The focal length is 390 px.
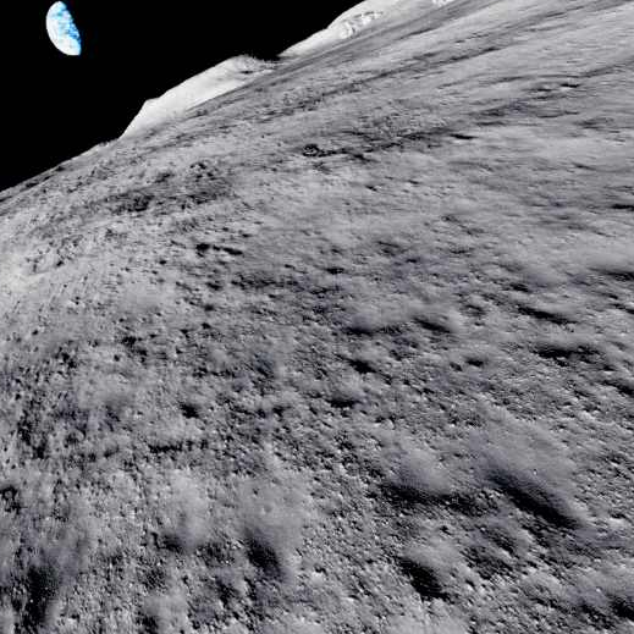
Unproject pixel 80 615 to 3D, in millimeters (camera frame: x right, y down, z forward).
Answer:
(-3871, 4844, 6189)

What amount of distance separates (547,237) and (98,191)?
3937cm

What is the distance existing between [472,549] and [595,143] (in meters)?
14.1

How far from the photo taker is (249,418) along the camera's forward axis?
27.5 ft

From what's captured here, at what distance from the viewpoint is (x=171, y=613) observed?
231 inches

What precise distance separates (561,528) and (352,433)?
11.0 ft

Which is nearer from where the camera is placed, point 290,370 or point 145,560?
point 145,560

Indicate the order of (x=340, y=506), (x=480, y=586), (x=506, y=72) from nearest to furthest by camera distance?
1. (x=480, y=586)
2. (x=340, y=506)
3. (x=506, y=72)

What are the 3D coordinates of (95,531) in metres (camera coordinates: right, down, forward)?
(-4.24, 4.10, 7.26)

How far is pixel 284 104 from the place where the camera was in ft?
123

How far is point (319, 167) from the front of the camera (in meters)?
19.6

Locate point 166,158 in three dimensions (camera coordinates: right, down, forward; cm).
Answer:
(-1463, -1543, 3683)

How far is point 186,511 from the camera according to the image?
23.3 ft

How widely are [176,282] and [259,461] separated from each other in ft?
29.5

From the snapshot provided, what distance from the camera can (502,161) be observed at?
14511 mm

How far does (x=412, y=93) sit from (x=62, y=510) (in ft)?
90.4

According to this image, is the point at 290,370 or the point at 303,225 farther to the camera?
the point at 303,225

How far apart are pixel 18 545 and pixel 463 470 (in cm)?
860

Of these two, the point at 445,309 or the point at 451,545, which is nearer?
the point at 451,545

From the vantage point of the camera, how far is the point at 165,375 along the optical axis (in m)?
10.3

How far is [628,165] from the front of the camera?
12.2 m

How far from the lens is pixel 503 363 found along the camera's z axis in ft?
25.9

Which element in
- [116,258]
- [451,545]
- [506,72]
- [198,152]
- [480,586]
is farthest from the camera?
[198,152]
